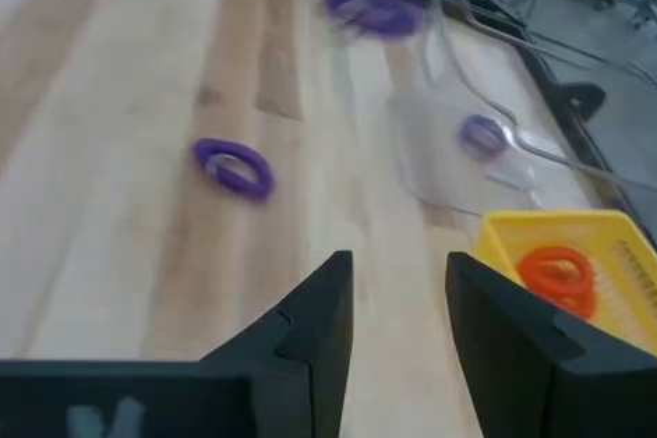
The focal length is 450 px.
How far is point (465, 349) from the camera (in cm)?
9.1
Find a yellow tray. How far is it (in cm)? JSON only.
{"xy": [649, 314], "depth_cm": 32.9}
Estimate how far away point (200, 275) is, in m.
0.250
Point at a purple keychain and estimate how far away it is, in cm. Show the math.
Pixel: (211, 149)
Opposite edges: (193, 146), (274, 186)
Size in the image = √((274 − 193)² + (186 − 146)²) = 90 px
Physical size ≈ 5.9 cm
Depth = focal length × physical size / size in the image = 450 × 5.9 / 90 = 29.5 cm
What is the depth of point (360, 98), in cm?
41.6
